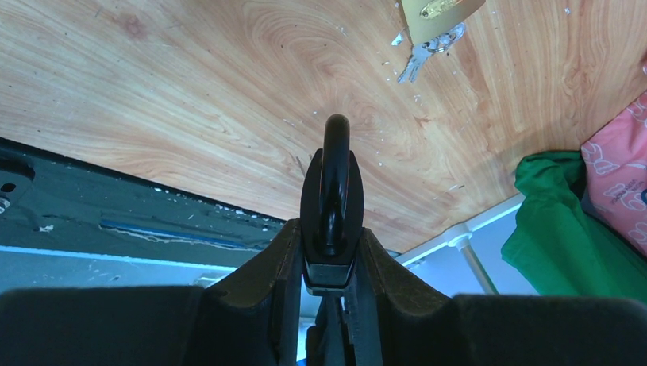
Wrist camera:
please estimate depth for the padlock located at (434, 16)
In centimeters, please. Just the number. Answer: 22.6
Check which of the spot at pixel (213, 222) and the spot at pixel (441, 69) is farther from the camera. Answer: spot at pixel (213, 222)
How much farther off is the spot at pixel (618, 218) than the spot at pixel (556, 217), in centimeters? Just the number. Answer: 15.3
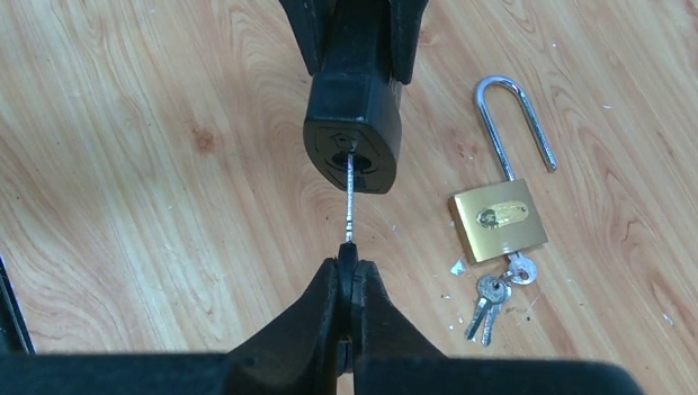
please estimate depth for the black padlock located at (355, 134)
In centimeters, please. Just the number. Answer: 14.1
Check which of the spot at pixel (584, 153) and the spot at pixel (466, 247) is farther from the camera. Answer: spot at pixel (584, 153)
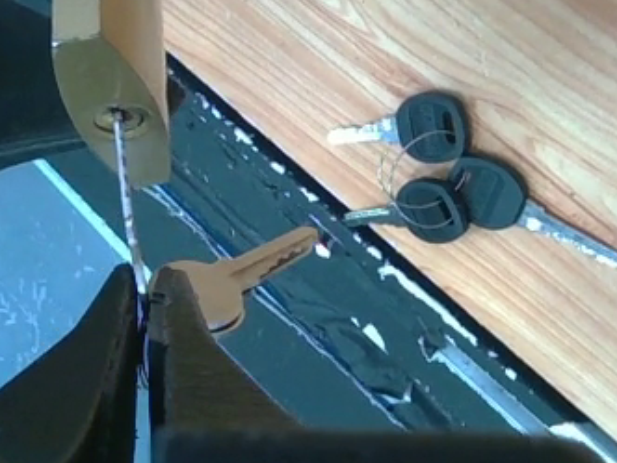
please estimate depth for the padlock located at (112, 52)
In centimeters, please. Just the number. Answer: 12.8
